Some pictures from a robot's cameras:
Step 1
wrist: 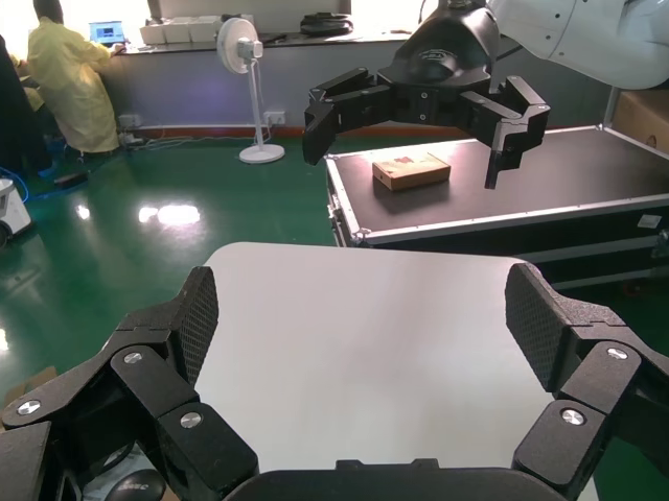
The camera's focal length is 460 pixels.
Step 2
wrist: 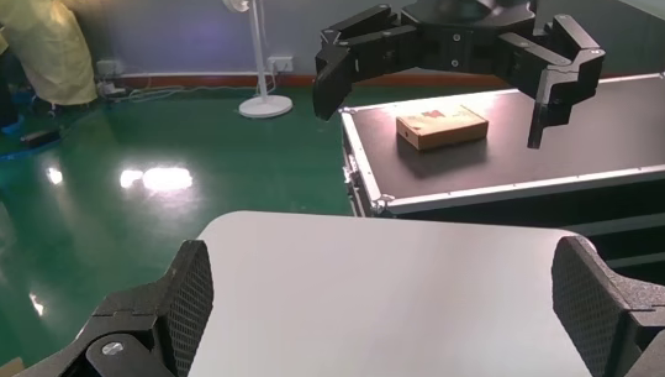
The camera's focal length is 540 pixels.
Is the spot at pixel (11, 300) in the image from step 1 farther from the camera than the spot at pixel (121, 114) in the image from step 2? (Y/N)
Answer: N
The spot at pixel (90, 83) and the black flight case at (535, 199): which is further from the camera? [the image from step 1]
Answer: spot at pixel (90, 83)
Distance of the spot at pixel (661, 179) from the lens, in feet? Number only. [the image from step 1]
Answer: 5.4
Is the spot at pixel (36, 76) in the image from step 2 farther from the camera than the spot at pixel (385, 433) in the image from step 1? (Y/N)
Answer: Y
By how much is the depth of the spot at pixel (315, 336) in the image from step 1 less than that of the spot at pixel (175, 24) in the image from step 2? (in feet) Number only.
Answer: 10.7
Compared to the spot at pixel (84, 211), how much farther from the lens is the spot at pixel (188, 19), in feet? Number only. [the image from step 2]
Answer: 4.1
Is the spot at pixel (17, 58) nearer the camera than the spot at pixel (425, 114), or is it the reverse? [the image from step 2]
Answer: spot at pixel (425, 114)
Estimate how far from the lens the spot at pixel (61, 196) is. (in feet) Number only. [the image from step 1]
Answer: 10.3
